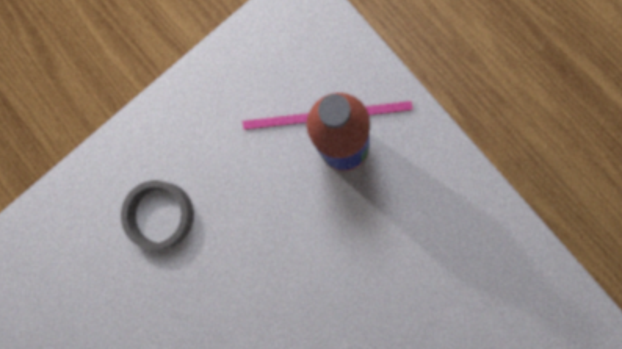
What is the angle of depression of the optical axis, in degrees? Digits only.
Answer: 79
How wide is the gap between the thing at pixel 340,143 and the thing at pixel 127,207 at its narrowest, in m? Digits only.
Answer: 0.19
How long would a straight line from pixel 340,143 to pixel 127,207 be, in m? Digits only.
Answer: 0.32
